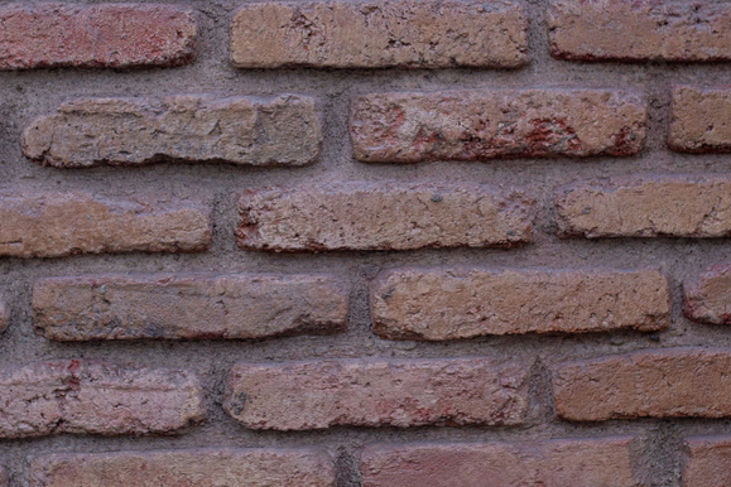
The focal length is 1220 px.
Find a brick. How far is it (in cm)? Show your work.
Pixel: (187, 307)
Opposite edges: (33, 309), (346, 304)
Apparent size = sqrt((346 - 33)**2 + (309 - 304)**2) = 313 px
True size ~ 22.6 cm
Depth = focal length * true size / apparent size = 1220 * 22.6 / 313 = 88.1 cm
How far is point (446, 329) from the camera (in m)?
0.882
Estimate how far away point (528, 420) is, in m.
0.888
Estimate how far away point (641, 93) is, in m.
0.894
